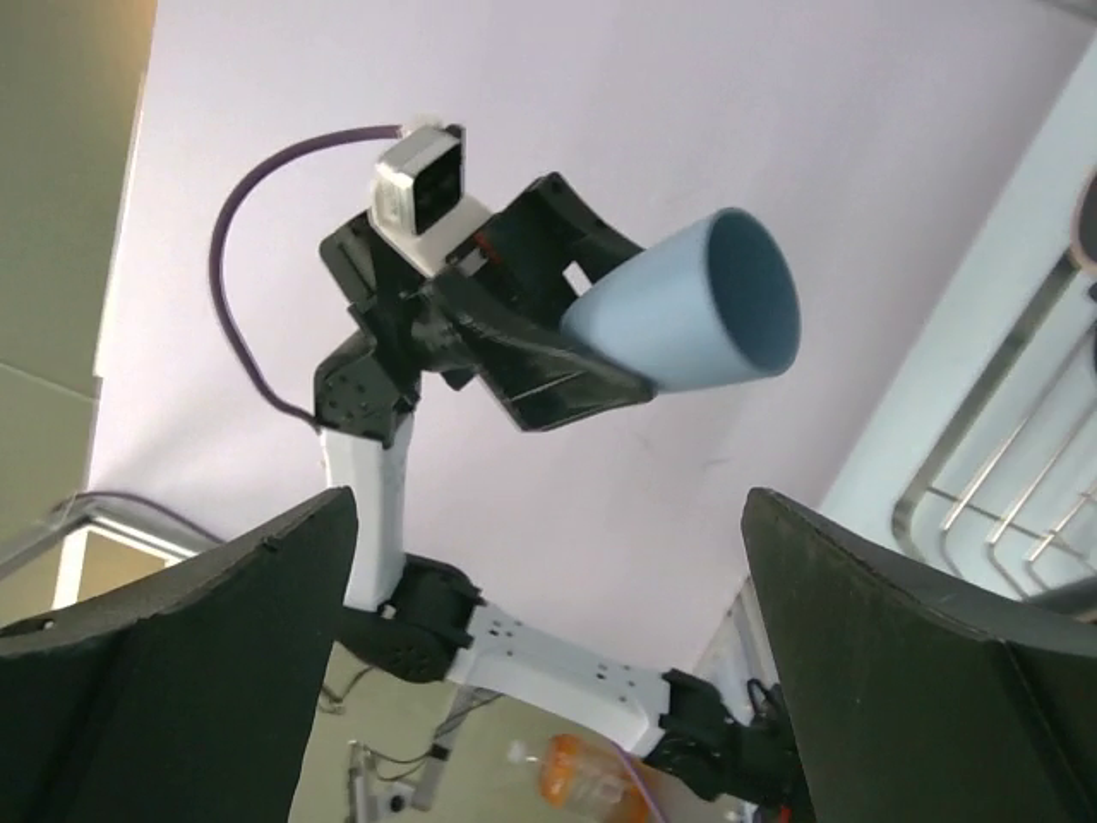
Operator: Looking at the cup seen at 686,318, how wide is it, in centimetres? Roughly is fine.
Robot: 9 cm.
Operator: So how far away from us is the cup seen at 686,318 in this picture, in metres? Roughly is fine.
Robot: 0.27 m.
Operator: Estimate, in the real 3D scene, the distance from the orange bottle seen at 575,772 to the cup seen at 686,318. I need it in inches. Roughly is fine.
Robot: 34 in.
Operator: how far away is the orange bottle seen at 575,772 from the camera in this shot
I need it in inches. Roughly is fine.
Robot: 37 in.
